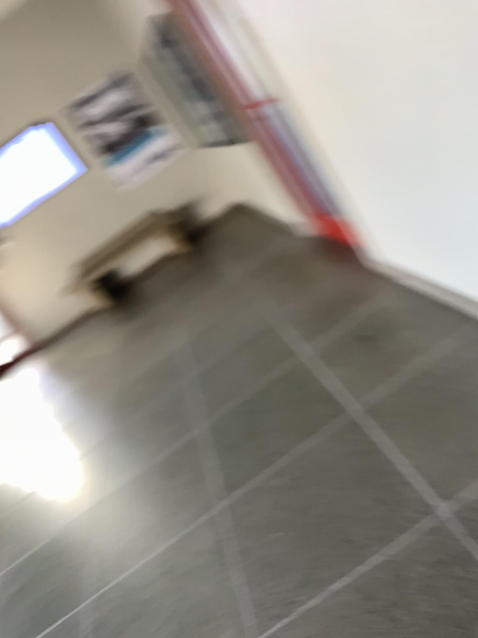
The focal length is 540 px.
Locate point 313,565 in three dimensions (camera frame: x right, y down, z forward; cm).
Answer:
(24, 79, 171)

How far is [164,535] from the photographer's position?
230cm

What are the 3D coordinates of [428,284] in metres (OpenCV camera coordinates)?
(0.88, -0.15, 2.49)

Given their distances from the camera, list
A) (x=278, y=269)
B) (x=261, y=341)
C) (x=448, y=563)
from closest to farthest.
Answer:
(x=448, y=563) → (x=261, y=341) → (x=278, y=269)

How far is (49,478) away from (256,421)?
5.58 ft

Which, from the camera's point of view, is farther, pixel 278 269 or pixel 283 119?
pixel 278 269

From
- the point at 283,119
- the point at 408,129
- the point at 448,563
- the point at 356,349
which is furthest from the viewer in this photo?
the point at 283,119

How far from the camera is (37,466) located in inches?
150

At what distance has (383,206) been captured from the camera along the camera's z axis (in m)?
2.39

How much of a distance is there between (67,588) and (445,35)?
2563 mm

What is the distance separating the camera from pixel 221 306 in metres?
4.23

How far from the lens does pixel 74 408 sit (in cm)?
442

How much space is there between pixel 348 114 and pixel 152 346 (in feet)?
9.43

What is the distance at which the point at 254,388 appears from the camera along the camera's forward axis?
9.38 feet

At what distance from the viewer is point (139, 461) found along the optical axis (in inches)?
118

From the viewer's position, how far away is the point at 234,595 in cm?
181

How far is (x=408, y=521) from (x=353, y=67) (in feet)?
4.82

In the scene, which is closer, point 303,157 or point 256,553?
point 256,553

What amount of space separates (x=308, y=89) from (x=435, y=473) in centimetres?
159

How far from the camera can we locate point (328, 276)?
137 inches

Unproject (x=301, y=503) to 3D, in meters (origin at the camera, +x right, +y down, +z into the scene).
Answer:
(0.23, 0.68, 1.97)

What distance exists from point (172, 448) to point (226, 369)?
0.61 meters
